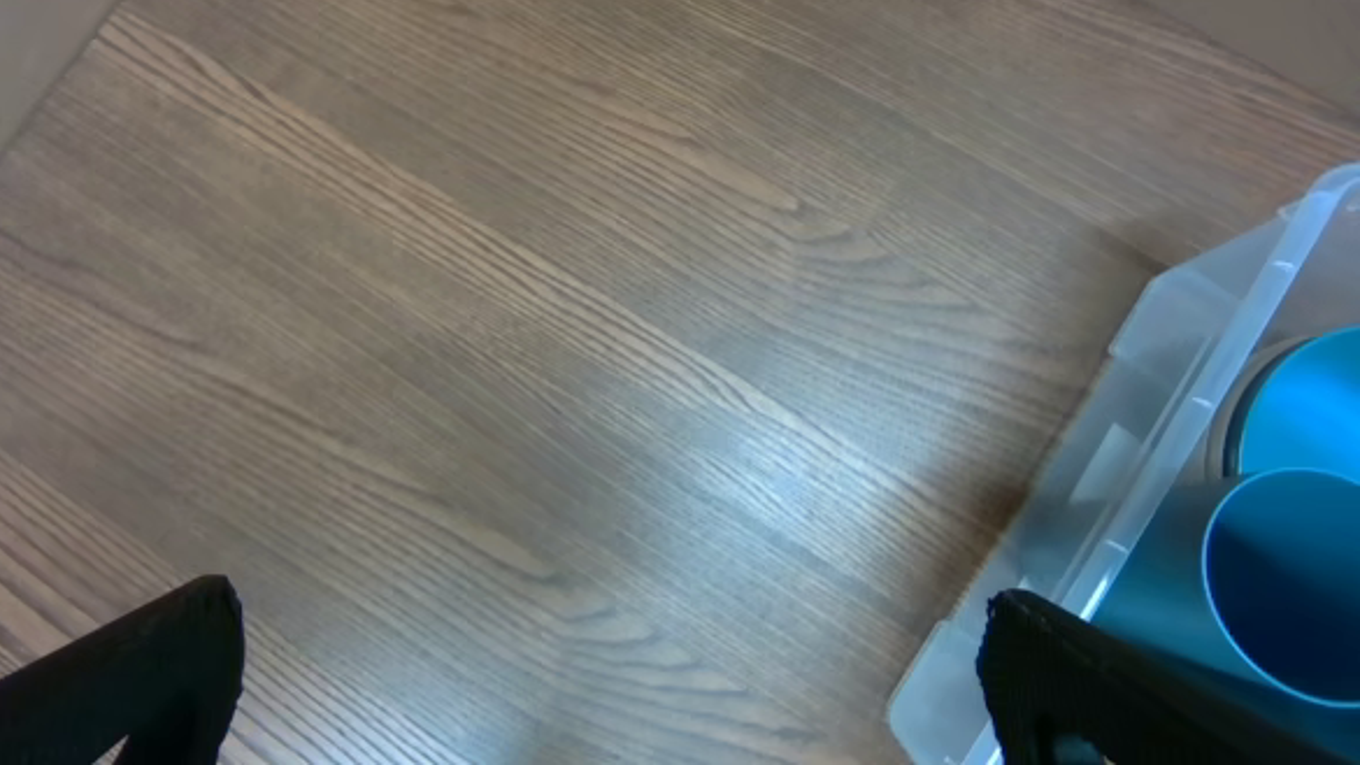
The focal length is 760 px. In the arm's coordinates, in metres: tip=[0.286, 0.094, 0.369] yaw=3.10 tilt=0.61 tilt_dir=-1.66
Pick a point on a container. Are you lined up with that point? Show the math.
Container: at (1263, 291)
Going straight down, the gripper lands at: (593, 498)
Error right in the image ≈ 0.318 m
Error up in the image ≈ 0.105 m
Image right, in the arm's axes = (cos(yaw), sin(yaw)) = (cos(3.10), sin(3.10)) = (-0.999, 0.042)
Image up, in the arm's axes = (-sin(yaw), cos(yaw)) = (-0.042, -0.999)
Move = error right × image right + error up × image up = 0.318 × (-0.999, 0.042) + 0.105 × (-0.042, -0.999) = (-0.322, -0.092) m
Target = tip + move = (0.286, 0.094) + (-0.322, -0.092) = (-0.036, 0.002) m
Distance to move = √((-0.322)² + (-0.092)²) = 0.335 m
Lined up (within 0.02 m)? 0.335 ≥ 0.02, so no
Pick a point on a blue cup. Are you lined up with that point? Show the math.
Blue cup: at (1198, 582)
Going straight down, the gripper lands at: (593, 498)
Error right in the image ≈ 0.242 m
Error up in the image ≈ -0.025 m
Image right, in the arm's axes = (cos(yaw), sin(yaw)) = (cos(3.10), sin(3.10)) = (-0.999, 0.042)
Image up, in the arm's axes = (-sin(yaw), cos(yaw)) = (-0.042, -0.999)
Move = error right × image right + error up × image up = 0.242 × (-0.999, 0.042) + (-0.025) × (-0.042, -0.999) = (-0.241, 0.035) m
Target = tip + move = (0.286, 0.094) + (-0.241, 0.035) = (0.045, 0.129) m
Distance to move = √((-0.241)² + 0.035²) = 0.244 m
Lined up (within 0.02 m)? 0.244 ≥ 0.02, so no
